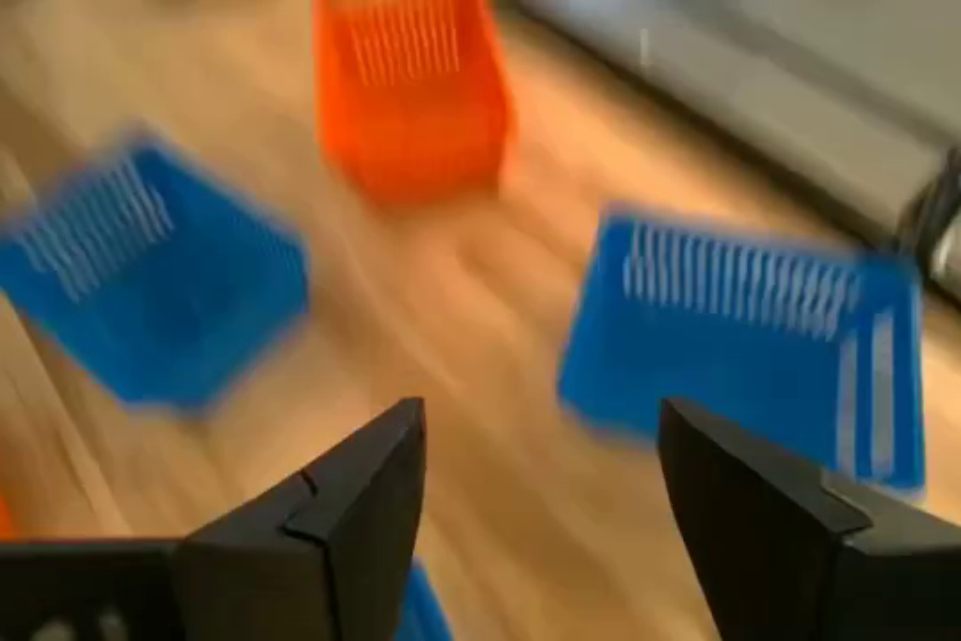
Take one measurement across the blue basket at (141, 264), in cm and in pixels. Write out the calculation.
Actual size ≈ 11.1 cm
Edge pixels: (73, 353), (219, 189)
Size in the image = √((219 - 73)² + (353 - 189)²) = 220 px
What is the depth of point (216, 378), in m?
0.30
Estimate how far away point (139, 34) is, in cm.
45.8
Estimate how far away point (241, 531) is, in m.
0.06
